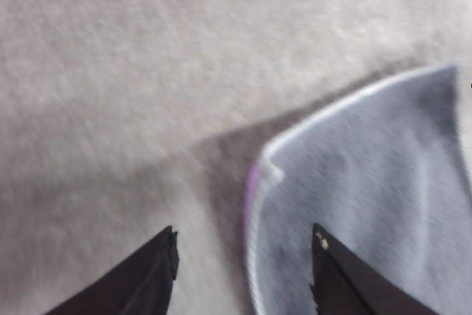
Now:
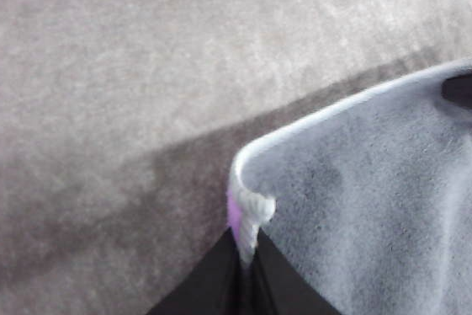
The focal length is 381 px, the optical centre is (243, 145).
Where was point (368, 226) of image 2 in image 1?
[368, 202]
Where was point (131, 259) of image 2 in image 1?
[207, 210]
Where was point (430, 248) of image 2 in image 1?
[414, 221]
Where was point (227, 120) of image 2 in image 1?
[267, 115]
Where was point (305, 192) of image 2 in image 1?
[322, 172]
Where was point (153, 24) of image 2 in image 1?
[217, 42]
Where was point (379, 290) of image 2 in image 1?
[375, 249]
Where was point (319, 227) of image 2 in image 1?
[332, 199]
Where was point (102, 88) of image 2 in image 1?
[186, 88]
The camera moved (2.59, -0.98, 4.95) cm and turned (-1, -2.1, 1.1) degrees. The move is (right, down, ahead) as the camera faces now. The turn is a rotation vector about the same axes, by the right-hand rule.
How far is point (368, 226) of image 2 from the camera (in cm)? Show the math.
In image 1: (368, 202)
Lens distortion: small
Corrected for the turn = (368, 202) rotated by (1, 2.1, -1.1) degrees = (384, 193)
Parallax in y = 193 - 226 = -33 px
Pixels from centre = 193 - 145 = 48 px
Depth = (focal length * move down - pixels from centre * move ahead) / parallax = (381 * (-0.98) - 48 * 4.95) / (-33) = (-373.38 - 237.6) / (-33) = -610.98 / (-33) = 18.5 cm
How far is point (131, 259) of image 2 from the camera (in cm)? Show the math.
In image 1: (207, 210)
Lens distortion: small
Corrected for the turn = (207, 210) rotated by (1, 2.1, -1.1) degrees = (222, 204)
Parallax in x = 222 - 131 = 91 px
Pixels from centre = 222 - 243 = -21 px
Depth = (focal length * move right - pixels from centre * move ahead) / parallax = (381 * 2.59 - (-21) * 4.95) / 91 = (986.79 - (-103.95)) / 91 = 1090.74 / 91 = 12.0 cm
